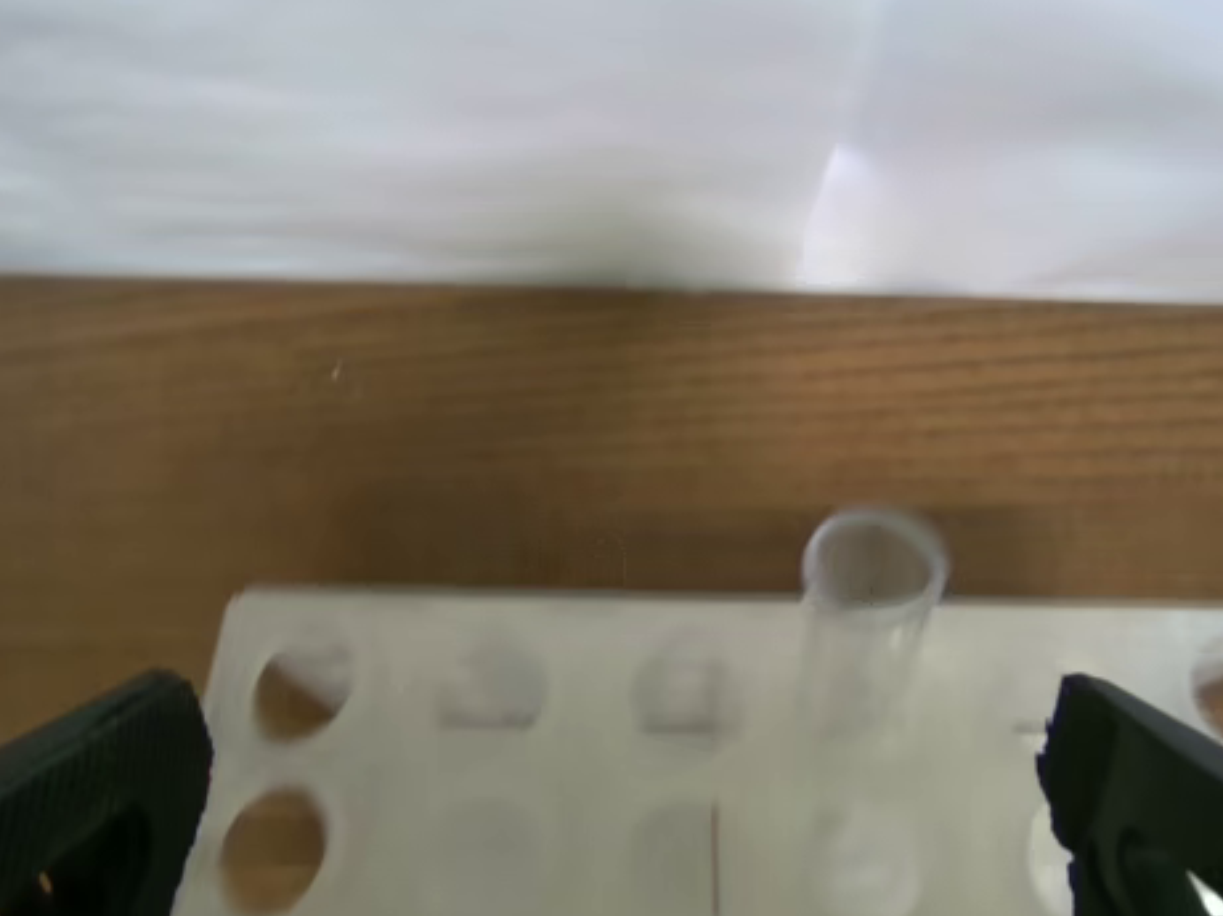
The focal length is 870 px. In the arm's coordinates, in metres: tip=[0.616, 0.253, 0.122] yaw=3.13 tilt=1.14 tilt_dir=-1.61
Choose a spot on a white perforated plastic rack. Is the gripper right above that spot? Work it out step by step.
White perforated plastic rack: pixel (563, 773)
Where the gripper would land: (632, 786)
Error right in the image ≈ -0.011 m
Error up in the image ≈ 0.002 m
Image right, in the arm's axes = (cos(yaw), sin(yaw)) = (cos(3.13), sin(3.13)) = (-1.000, 0.012)
Image up, in the arm's axes = (-sin(yaw), cos(yaw)) = (-0.012, -1.000)
Move = error right × image right + error up × image up = -0.011 × (-1.000, 0.012) + 0.002 × (-0.012, -1.000) = (0.011, -0.002) m
New position = tip + move = (0.616, 0.253) + (0.011, -0.002) = (0.627, 0.251) m
Distance to move = √(0.011² + (-0.002)²) = 0.011 m
Lined up (within 0.02 m)? 0.011 < 0.02, so yes
